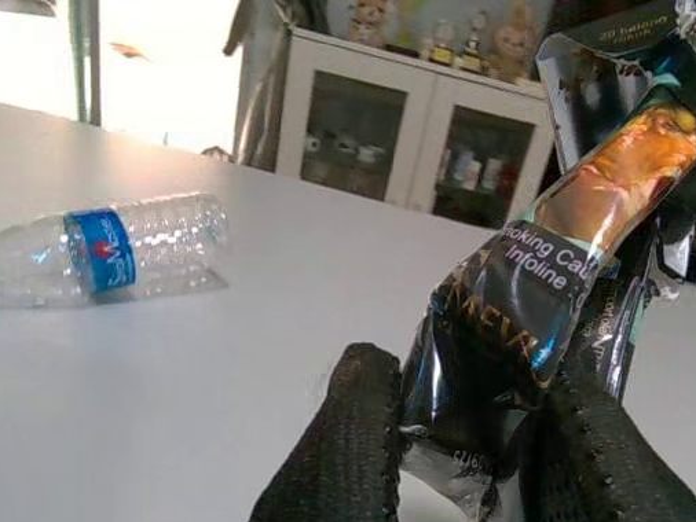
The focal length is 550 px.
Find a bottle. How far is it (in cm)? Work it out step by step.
Pixel: (150, 247)
Opposite edges: (93, 210), (106, 301)
Apparent size = √((106 − 93)² + (301 − 210)²) = 92 px
Physical size ≈ 5.2 cm
Depth = focal length × physical size / apparent size = 550 × 5.2 / 92 = 31.1 cm
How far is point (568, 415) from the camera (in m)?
0.072
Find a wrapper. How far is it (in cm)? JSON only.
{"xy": [582, 253], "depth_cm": 7.5}
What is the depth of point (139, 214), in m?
0.328
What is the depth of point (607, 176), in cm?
8.1
